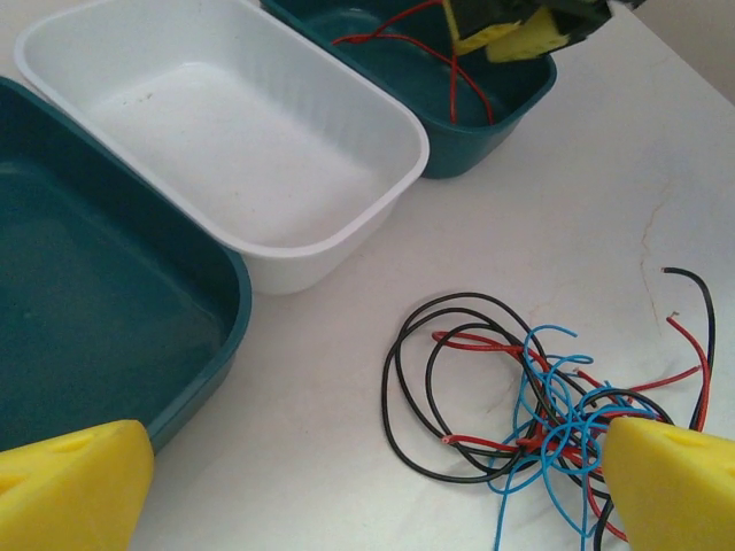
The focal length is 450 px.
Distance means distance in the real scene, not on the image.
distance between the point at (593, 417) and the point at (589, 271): 135 mm
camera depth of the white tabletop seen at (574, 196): 390 mm
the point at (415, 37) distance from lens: 445 mm
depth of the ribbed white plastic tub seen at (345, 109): 333 mm
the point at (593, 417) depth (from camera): 252 mm
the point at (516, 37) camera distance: 317 mm
